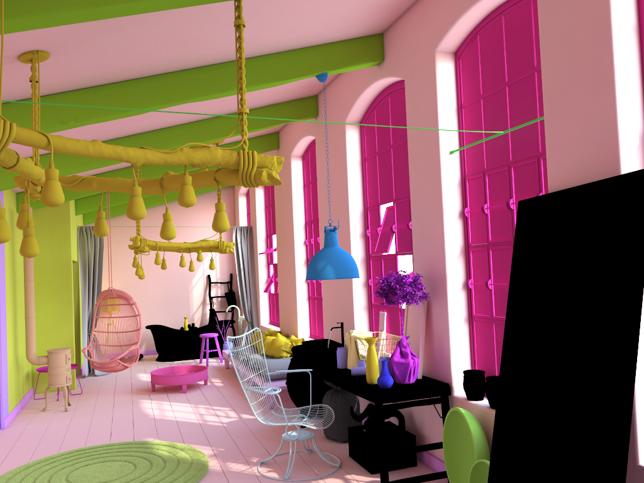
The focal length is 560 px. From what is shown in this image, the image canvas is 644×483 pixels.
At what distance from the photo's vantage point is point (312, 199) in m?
8.51

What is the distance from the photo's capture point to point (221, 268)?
13194 millimetres

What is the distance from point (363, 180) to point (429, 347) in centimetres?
247

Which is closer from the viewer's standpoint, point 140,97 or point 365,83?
point 140,97

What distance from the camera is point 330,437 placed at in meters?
5.78

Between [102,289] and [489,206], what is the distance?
33.1ft

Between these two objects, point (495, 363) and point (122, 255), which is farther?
point (122, 255)

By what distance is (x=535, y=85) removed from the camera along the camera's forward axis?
12.7ft

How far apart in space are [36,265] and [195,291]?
4.39m

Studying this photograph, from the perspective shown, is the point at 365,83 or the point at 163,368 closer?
the point at 365,83

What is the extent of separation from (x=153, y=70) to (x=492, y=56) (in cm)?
277

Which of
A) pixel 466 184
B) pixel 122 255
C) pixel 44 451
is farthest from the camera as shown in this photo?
pixel 122 255

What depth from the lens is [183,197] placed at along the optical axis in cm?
301

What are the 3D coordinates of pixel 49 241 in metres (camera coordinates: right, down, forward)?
(-4.41, -0.11, 9.05)

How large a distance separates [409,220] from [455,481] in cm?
248

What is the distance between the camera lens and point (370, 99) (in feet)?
20.6

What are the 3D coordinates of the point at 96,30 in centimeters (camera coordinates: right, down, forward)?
(-148, -142, 365)

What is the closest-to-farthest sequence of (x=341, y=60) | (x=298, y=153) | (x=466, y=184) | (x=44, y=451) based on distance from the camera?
(x=466, y=184), (x=341, y=60), (x=44, y=451), (x=298, y=153)

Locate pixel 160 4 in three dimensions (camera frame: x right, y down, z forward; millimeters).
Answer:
(-856, -1289, 2949)

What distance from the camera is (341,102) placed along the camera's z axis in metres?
6.69

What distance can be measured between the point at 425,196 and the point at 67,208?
6634 mm

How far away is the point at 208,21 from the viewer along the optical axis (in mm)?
4036

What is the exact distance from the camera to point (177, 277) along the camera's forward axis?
1285 cm
